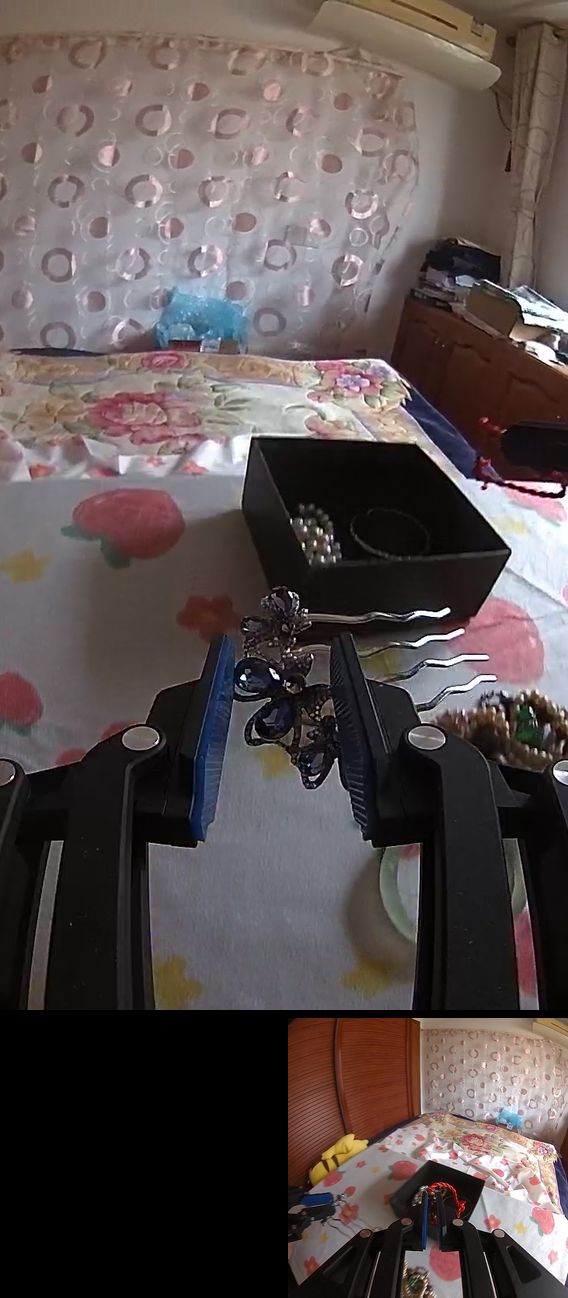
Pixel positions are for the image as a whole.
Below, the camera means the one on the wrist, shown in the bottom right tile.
Point column 485, row 1242 is less than 0.03 m from camera, true? Write 1 for yes and 0 for no.
0
Need depth of point column 522, row 1123 from the camera. Roughly is fine. Tell me briefly.
It's 1.5 m away.
Say the depth of point column 424, row 1116. Roughly is fine. Tell me briefly.
1.3 m.
Compute the depth of point column 393, row 1219 in camera coordinates. Roughly is fine. Tell me briefly.
It's about 0.2 m away.
For the log: distance between point column 394, row 1104 and point column 485, row 1242? Roughly is fine. Tell me briefly.
Looks like 1.2 m.
What's the range from the camera to point column 449, row 1084? Roughly is fine. Tell me briefly.
1.8 m from the camera.
